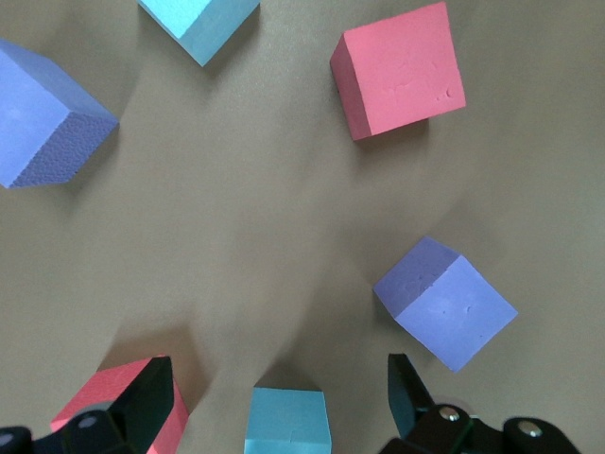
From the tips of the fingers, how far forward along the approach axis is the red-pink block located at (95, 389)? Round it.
Estimated 0.10 meters.
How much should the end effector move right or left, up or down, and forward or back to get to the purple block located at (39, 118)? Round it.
Move the gripper 0.14 meters left, 0.12 meters up and 0.05 meters forward.
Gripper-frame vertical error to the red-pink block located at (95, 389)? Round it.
Moving 0.07 meters down aligns it.
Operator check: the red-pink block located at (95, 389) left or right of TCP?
Left, that's it.
